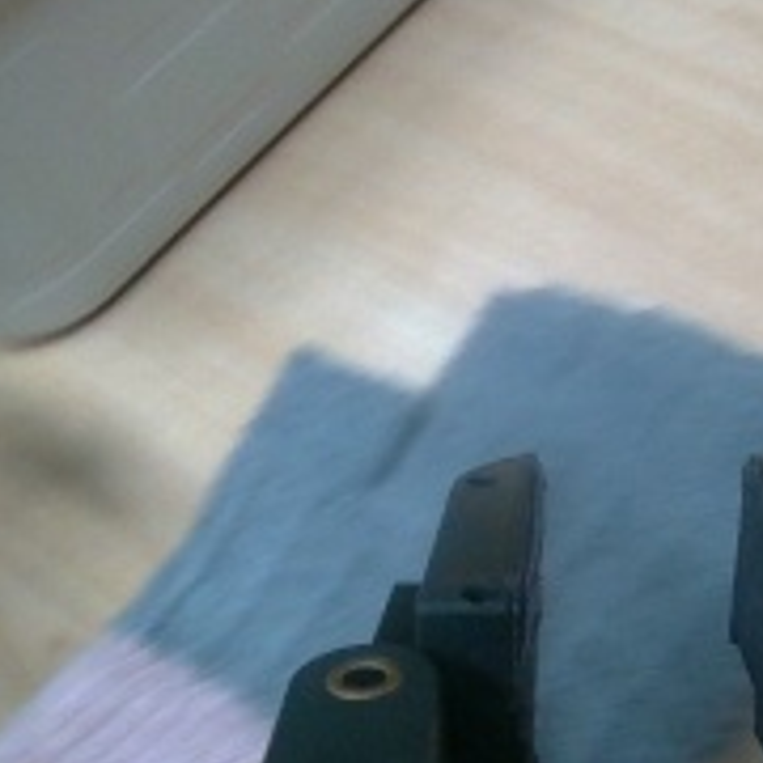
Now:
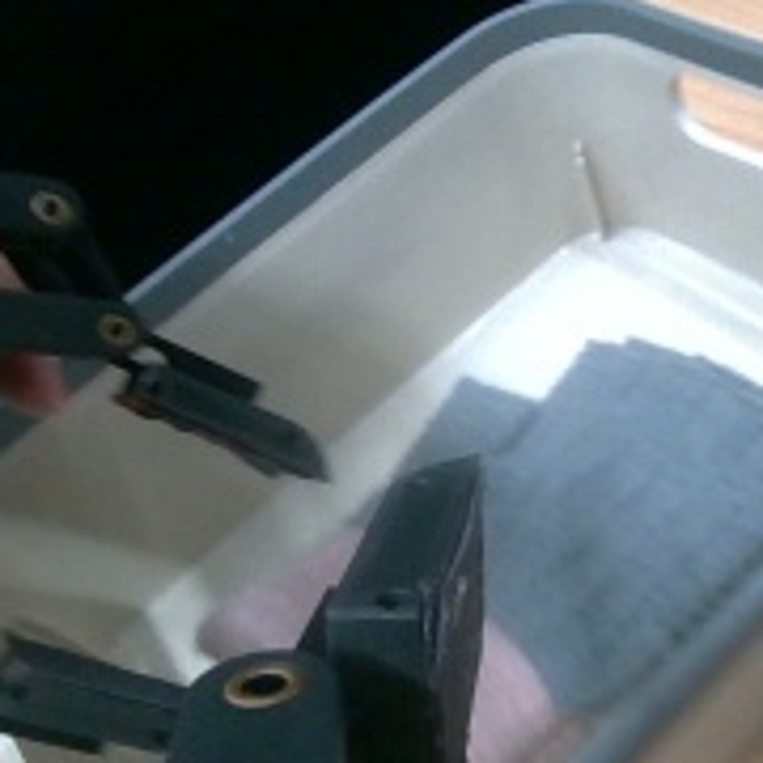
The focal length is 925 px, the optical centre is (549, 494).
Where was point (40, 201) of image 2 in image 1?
moved
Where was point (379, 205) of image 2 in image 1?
out of view
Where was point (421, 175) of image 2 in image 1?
out of view
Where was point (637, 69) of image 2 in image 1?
out of view
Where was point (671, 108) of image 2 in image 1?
out of view
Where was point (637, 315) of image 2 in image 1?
out of view
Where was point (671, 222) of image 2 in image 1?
out of view
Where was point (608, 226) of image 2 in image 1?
out of view
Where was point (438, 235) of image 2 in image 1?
out of view
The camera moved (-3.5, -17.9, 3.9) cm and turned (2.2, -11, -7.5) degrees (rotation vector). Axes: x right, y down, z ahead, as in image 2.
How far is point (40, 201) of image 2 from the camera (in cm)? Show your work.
In image 1: it moved, so can't triangulate
Estimated depth: about 15.9 cm
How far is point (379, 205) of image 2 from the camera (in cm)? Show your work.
In image 1: out of view, so can't triangulate
Estimated depth: about 29.0 cm
